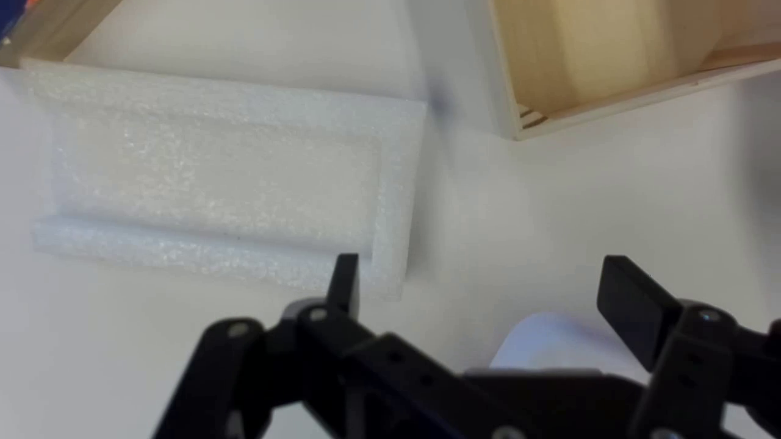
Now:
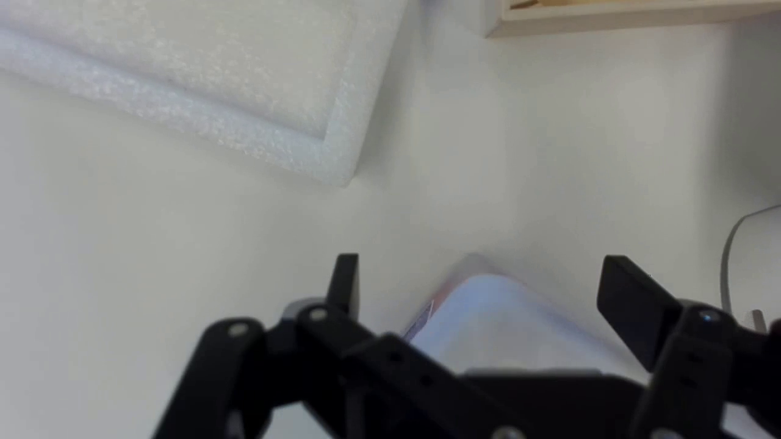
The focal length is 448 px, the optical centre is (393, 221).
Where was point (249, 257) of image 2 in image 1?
hidden
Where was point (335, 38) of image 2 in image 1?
[364, 168]
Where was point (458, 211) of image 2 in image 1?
[508, 296]
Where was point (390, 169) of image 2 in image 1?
[436, 270]
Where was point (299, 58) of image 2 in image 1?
[335, 192]
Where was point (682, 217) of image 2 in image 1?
[733, 263]
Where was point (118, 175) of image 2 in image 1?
[190, 321]
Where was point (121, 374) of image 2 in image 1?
out of view
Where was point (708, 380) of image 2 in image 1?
on the gripper
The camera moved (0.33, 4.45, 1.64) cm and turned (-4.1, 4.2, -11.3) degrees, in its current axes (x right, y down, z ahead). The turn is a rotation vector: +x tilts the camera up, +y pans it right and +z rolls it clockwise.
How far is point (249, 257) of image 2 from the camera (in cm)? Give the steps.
In image 1: hidden, so can't triangulate
Estimated depth ≈ 28.8 cm
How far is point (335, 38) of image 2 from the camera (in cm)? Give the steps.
In image 1: (364, 168)
Lens distortion: small
Corrected for the turn = (364, 168) rotated by (4.1, -4.2, 11.3) degrees = (345, 127)
Parallax in y = 127 - 38 = 89 px
Pixels from centre = 127 - 221 = -94 px
Depth = (focal length · move down - pixels from centre · move ahead) / parallax = (448 · 4.45 - (-94) · 1.64) / 89 = (1993.6 - (-154.16)) / 89 = 2147.76 / 89 = 24.1 cm
